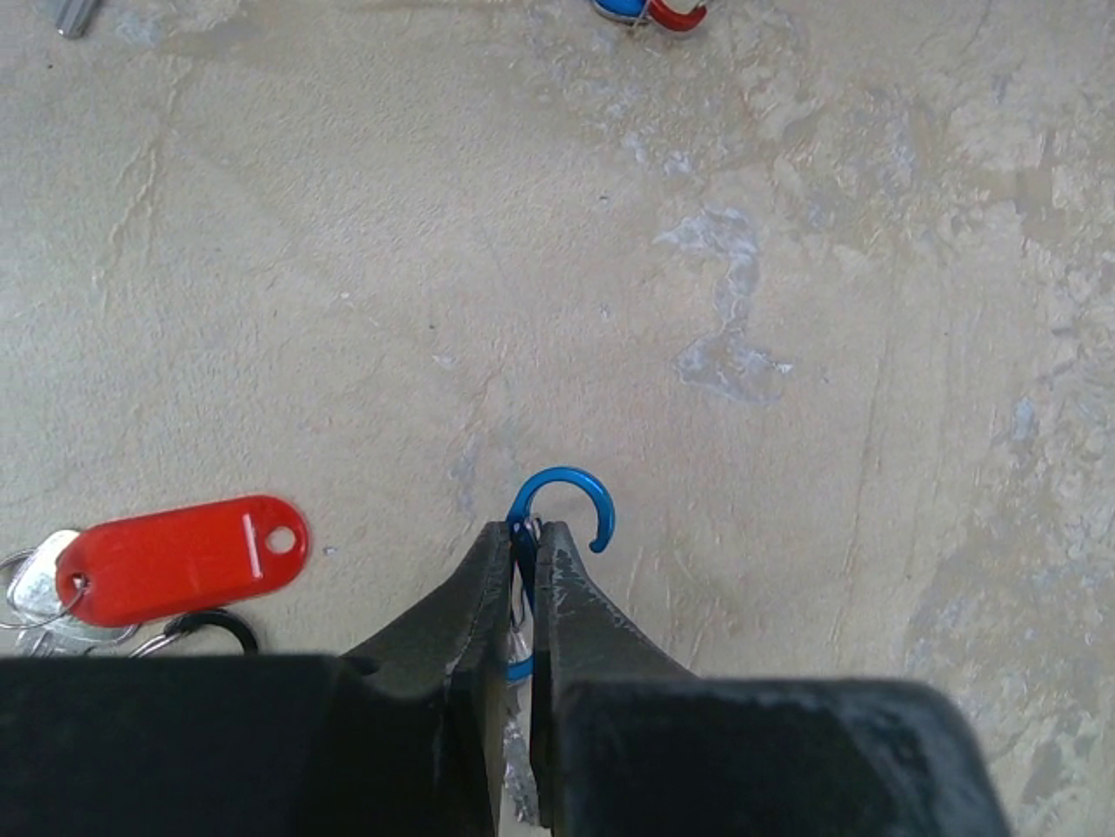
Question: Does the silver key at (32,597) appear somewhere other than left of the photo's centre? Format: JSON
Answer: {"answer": "no"}

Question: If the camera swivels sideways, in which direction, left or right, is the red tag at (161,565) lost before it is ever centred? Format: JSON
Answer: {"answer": "right"}

